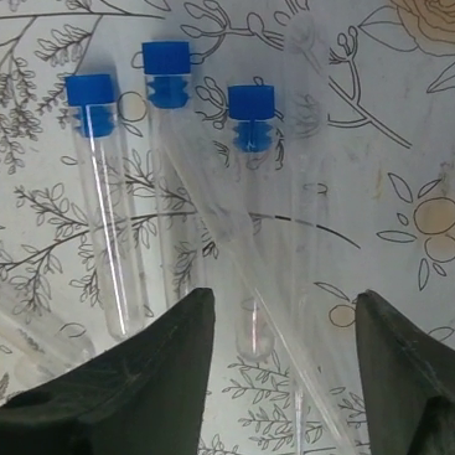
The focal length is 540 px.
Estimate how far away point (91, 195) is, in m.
0.166
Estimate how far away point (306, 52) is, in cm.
14.5
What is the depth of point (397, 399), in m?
0.091
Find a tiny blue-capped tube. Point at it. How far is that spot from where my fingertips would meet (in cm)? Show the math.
Where the fingertips would meet: at (283, 302), depth: about 14.9 cm
Tiny blue-capped tube: at (249, 99), depth: about 14.2 cm
Forward = object depth - fingertip depth = 14.2 - 14.9 = -0.7 cm
Right of the fingertips: about -0.9 cm
Down from the fingertips: about -5.4 cm
Straight-line distance = sqrt(forward^2 + right^2 + down^2) = sqrt((-0.7)^2 + (-0.9)^2 + (-5.4)^2) = 5.5 cm
